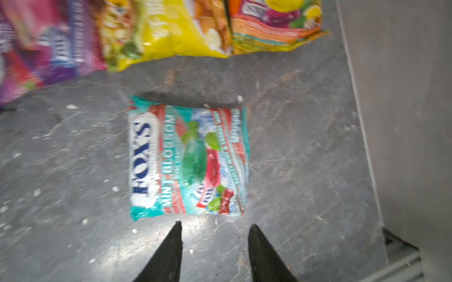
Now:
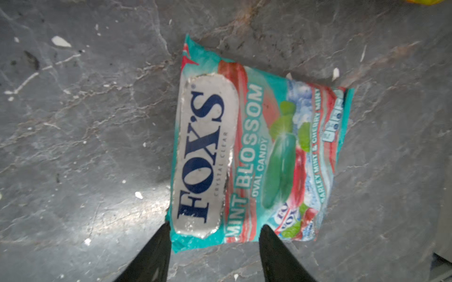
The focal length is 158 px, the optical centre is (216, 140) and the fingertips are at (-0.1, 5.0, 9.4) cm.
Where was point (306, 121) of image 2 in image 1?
[212, 131]
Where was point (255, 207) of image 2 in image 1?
[178, 186]
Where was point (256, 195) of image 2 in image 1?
[177, 177]
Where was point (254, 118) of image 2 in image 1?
[170, 133]
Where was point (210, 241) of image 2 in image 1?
[154, 211]
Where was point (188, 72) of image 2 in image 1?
[132, 113]
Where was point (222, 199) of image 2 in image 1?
[155, 181]
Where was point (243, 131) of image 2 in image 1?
[163, 141]
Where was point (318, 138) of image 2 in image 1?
[227, 141]
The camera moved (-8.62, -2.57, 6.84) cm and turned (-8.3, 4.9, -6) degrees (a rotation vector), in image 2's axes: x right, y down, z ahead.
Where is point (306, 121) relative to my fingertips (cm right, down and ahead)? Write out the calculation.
In image 1: (212, 131)
Lens distortion: small
With the camera's turn undone = (212, 131) rotated by (8.3, -4.9, 6) degrees = (200, 106)
Parallax in x = 200 − 306 = -106 px
Pixels from centre = 200 − 216 = -16 px
Depth = (focal length × move right − pixels from centre × move ahead) ÷ parallax = (158 × (-8.62) − (-16) × 6.84) ÷ (-106) = (-1361.96 − (-109.44)) ÷ (-106) = -1252.52 ÷ (-106) = 11.8 cm
Right of the camera = (x − centre x) × depth ÷ focal length = (306 − 216) × 11.8 ÷ 158 = 6.7 cm
Down from the camera = (y − centre y) × depth ÷ focal length = (121 − 140) × 11.8 ÷ 158 = -1.4 cm
From the fingertips = (right, down, depth) − fingertips = (6.7, -1.4, 11.8) − (-0.1, 5.0, 9.4) = (6.8, -6.4, 2.4) cm
Between the fingers? no
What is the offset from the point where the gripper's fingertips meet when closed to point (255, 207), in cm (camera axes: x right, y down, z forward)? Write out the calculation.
In image 1: (178, 186)
Lens distortion: small
With the camera's turn undone = (178, 186) rotated by (8.3, -4.9, 6) degrees = (161, 158)
Parallax in x = 161 − 255 = -94 px
Pixels from centre = 161 − 216 = -55 px
Depth = (focal length × move right − pixels from centre × move ahead) ÷ parallax = (158 × (-8.62) − (-55) × 6.84) ÷ (-94) = (-1361.96 − (-376.2)) ÷ (-94) = -985.76 ÷ (-94) = 10.5 cm
Right of the camera ≈ 2.6 cm
Down from the camera ≈ 4.1 cm
From the fingertips = (right, down, depth) − fingertips = (2.6, 4.1, 10.5) − (-0.1, 5.0, 9.4) = (2.7, -0.9, 1.1) cm
Between the fingers? maybe
